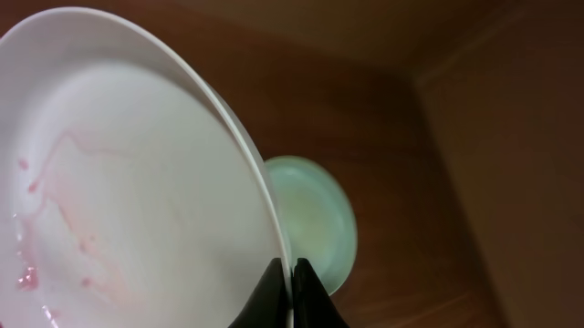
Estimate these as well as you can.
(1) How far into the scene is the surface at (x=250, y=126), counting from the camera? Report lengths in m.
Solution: 0.429
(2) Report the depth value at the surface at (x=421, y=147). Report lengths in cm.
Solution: 66.2
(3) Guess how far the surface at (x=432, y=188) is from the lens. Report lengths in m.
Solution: 0.621
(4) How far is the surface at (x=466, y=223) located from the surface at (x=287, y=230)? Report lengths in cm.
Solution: 45.6
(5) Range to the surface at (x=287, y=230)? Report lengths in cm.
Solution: 38.3
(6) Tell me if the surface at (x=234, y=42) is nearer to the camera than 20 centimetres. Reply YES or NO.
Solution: NO
